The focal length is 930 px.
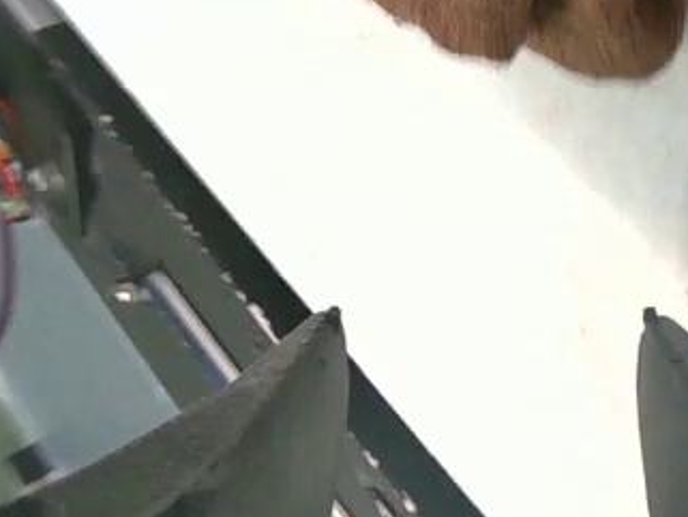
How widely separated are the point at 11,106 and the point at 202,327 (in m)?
0.127

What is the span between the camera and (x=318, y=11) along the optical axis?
0.204 m

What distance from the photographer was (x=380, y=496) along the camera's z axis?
288mm

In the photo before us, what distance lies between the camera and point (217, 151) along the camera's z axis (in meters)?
0.279

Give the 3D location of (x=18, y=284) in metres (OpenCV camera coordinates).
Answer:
(-0.186, 0.014, 0.580)

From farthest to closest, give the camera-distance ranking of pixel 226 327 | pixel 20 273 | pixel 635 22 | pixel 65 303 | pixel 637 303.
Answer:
1. pixel 20 273
2. pixel 65 303
3. pixel 226 327
4. pixel 637 303
5. pixel 635 22

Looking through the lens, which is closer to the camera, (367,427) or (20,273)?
(367,427)

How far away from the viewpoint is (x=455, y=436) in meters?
0.236

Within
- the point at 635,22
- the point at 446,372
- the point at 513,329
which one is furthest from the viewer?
the point at 446,372

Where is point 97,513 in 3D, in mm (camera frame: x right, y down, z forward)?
(-19, 20, 78)

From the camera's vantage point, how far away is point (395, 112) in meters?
0.196

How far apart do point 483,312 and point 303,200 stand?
6.8 centimetres

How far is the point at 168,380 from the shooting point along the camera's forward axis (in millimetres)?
404

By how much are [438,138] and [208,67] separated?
9.6 centimetres

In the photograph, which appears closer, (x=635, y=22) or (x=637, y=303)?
(x=635, y=22)

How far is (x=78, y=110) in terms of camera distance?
35.6cm

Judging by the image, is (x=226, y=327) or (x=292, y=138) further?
(x=226, y=327)

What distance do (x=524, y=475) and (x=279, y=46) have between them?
117 mm

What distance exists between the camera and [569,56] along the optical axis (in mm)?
133

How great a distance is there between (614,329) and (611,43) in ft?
0.202

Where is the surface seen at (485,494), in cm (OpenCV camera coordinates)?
(3.7, 6.0, 23.6)

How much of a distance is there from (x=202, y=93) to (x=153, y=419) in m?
0.232

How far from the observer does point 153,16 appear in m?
0.276
